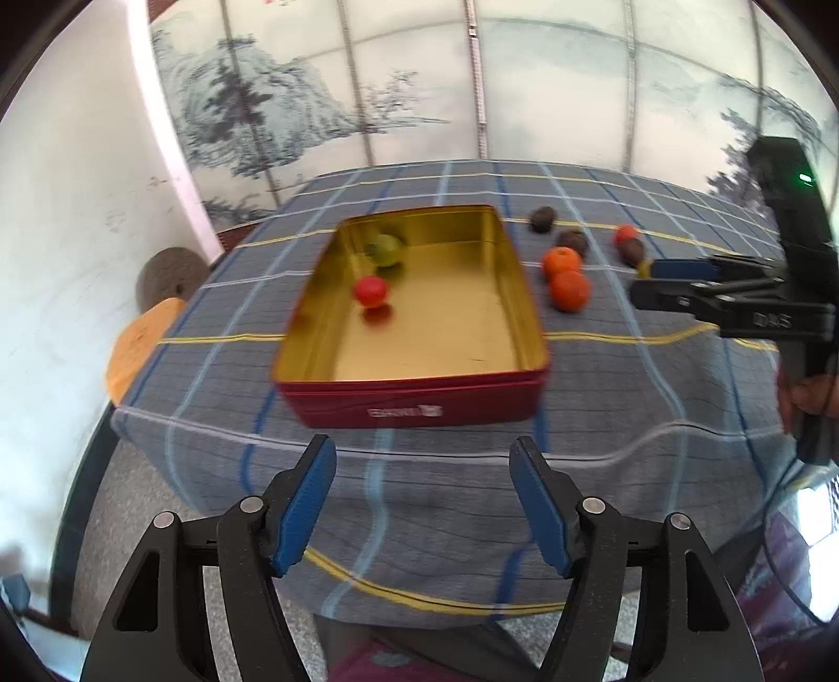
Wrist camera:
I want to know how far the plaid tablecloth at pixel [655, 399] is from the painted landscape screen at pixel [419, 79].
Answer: Just about 110.7 cm.
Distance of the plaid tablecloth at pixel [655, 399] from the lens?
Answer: Its depth is about 19.5 cm.
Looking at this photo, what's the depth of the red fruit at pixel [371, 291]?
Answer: About 28.3 cm.
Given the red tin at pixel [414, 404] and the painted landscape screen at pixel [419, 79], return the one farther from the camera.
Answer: The farther one is the painted landscape screen.
